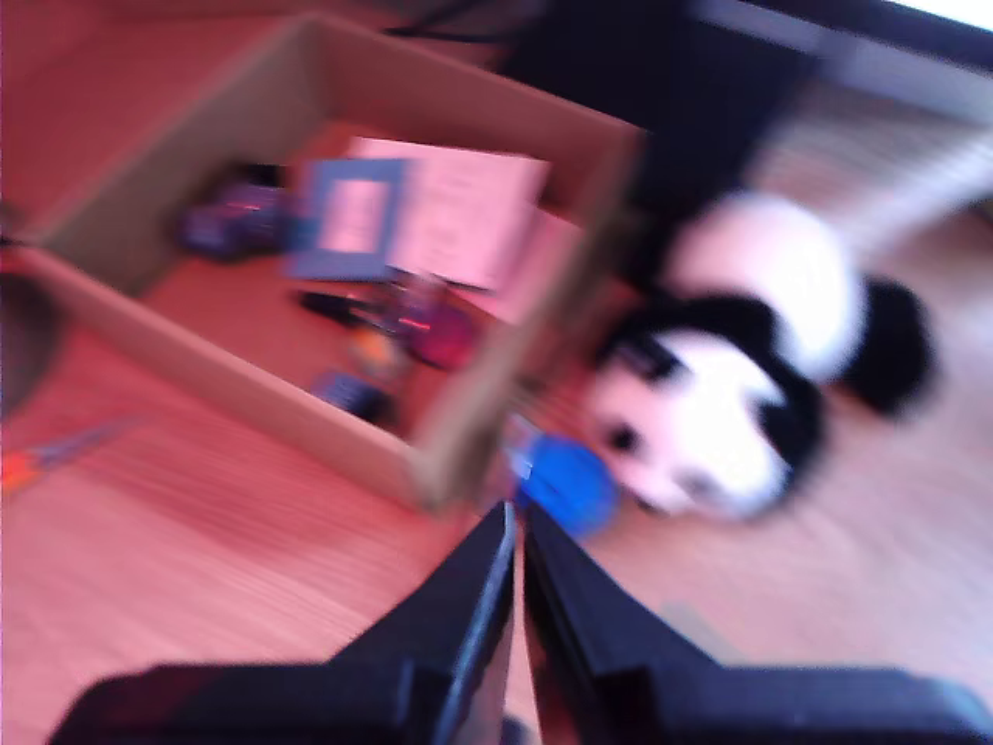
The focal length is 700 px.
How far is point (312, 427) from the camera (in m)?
0.282
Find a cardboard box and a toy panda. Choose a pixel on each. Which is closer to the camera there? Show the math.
Cardboard box: pixel (290, 73), depth ≈ 40.6 cm
Toy panda: pixel (705, 415), depth ≈ 26.8 cm
Compare the depths: 26.8 < 40.6
Closer to the camera: toy panda
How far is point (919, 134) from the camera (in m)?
0.446
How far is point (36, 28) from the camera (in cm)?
48.9
